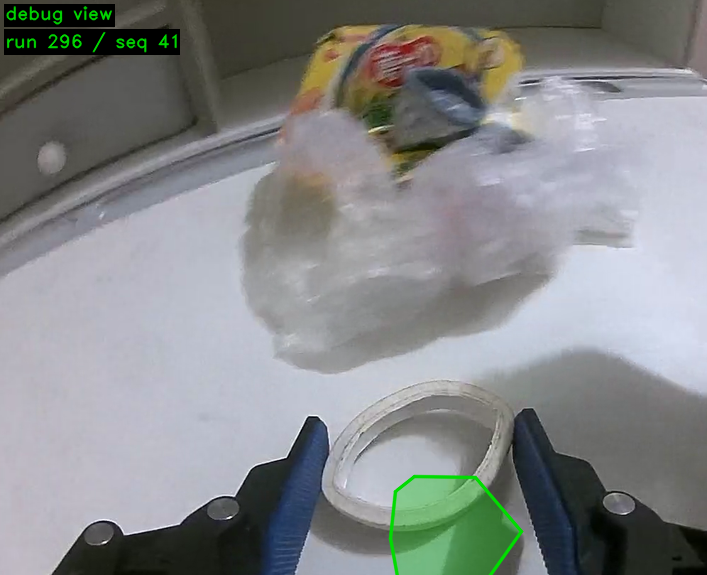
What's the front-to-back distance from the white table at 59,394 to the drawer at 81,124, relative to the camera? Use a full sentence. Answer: The depth of the drawer at 81,124 exceeds that of the white table at 59,394 by 10.3 cm.
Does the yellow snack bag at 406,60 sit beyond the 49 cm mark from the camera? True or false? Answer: False.
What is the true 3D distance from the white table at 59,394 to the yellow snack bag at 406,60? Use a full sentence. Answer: The Euclidean distance from the white table at 59,394 to the yellow snack bag at 406,60 measures 23.7 cm.
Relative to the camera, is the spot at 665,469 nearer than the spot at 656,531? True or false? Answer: False.
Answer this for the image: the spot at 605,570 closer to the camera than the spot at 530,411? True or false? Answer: True.
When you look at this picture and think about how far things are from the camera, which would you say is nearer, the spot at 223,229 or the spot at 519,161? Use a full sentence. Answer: The nearer to the camera, of the spot at 223,229 and the spot at 519,161, is the spot at 519,161.
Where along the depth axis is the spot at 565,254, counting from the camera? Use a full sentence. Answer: Measured from the camera, the spot at 565,254 is 17.9 cm away.
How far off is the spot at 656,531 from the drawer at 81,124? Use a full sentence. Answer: The drawer at 81,124 and the spot at 656,531 sit about 38.0 cm from each other.
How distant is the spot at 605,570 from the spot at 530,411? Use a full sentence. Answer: distance from the spot at 530,411 to the spot at 605,570 is roughly 5.8 cm
